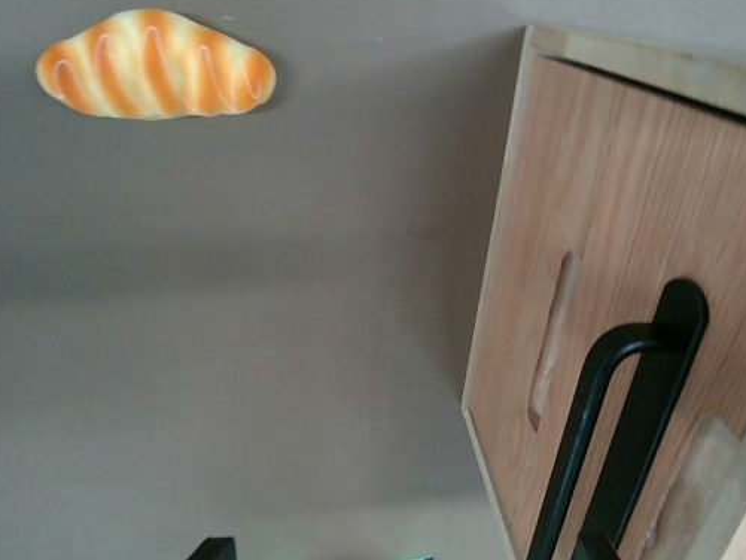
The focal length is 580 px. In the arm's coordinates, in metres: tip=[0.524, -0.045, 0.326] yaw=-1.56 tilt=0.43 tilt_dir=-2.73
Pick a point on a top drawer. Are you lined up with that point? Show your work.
Top drawer: at (636, 234)
Going straight down, the gripper lands at: (352, 177)
Gap right in the image ≈ 0.121 m
Gap up in the image ≈ 0.029 m, after correcting for the viewing angle (in raw pixels, the point is below the landing spot)
Image right, in the arm's axes = (cos(yaw), sin(yaw)) = (cos(-1.56), sin(-1.56)) = (0.011, -1.000)
Image up, in the arm's axes = (-sin(yaw), cos(yaw)) = (1.000, 0.011)
Move = gap right × image right + gap up × image up = 0.121 × (0.011, -1.000) + 0.029 × (1.000, 0.011) = (0.030, -0.121) m
New position = tip + move = (0.524, -0.045) + (0.030, -0.121) = (0.554, -0.166) m
Length of the move = √(0.030² + (-0.121)²) = 0.125 m
Lined up (within 0.02 m)? 0.125 ≥ 0.02, so no
